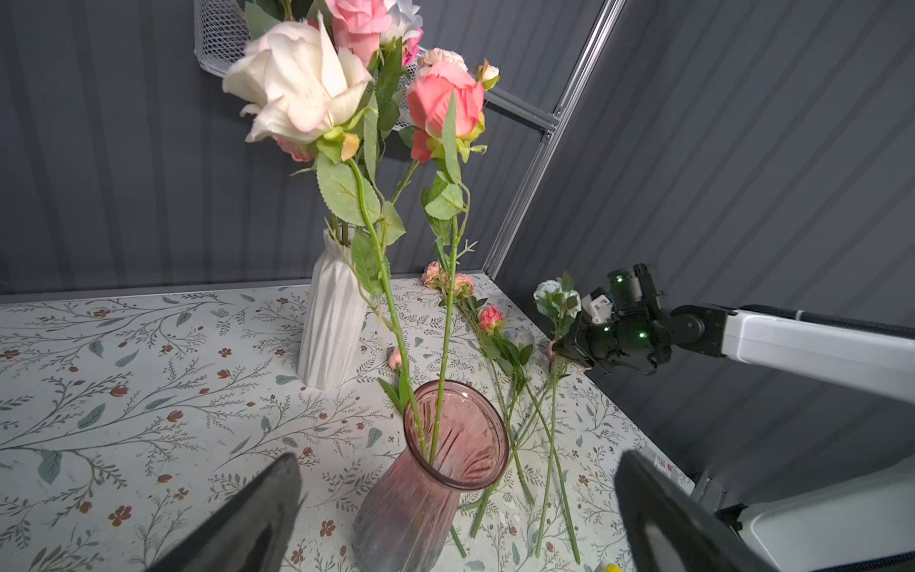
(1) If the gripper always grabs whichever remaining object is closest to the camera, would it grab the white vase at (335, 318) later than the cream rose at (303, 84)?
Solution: yes
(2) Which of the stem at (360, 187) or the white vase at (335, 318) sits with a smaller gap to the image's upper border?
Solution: the stem
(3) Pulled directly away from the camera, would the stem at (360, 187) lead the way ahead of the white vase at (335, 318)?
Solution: no
